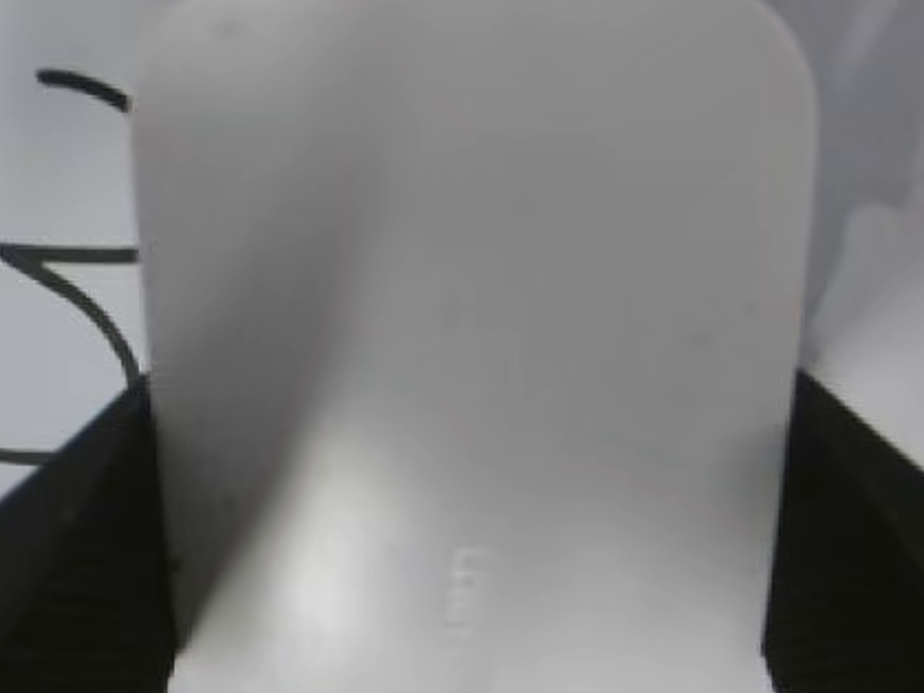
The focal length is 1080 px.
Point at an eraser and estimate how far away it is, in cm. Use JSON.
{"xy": [468, 389], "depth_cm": 10.7}
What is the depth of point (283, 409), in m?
0.107
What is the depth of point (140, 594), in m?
0.098
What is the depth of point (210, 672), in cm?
11.4
